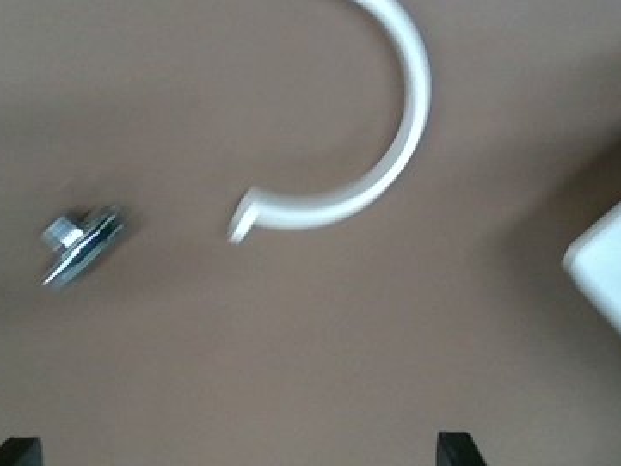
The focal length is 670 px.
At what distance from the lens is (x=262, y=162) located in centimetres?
43.8

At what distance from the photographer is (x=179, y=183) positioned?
0.436 metres

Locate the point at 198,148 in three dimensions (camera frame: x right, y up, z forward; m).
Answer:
(-0.073, 0.055, 0.429)

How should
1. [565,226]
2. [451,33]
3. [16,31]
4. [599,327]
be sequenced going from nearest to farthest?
[16,31] → [451,33] → [565,226] → [599,327]

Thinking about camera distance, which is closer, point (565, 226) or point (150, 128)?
point (150, 128)

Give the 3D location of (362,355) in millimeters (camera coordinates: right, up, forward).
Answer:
(38, -90, 500)

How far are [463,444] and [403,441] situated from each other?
40.6 cm

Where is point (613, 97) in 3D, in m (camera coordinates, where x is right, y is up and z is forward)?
(0.203, 0.092, 0.450)

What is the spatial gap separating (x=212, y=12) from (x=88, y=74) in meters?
0.086

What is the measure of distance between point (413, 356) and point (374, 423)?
6.4cm

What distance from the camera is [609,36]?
1.426 ft

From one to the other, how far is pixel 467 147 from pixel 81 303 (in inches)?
11.20

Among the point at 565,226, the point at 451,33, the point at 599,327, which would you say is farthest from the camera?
the point at 599,327

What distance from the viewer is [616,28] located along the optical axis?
433mm

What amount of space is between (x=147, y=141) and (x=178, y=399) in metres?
0.195

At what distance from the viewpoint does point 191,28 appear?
40.2cm

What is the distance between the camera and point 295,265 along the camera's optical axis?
0.467 m

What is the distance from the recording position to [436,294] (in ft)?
1.603

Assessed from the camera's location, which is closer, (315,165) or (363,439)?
(315,165)

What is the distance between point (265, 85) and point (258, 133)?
32 millimetres

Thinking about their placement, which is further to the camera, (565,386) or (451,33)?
(565,386)

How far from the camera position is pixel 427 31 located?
1.377 ft

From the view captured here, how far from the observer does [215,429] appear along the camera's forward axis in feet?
1.666
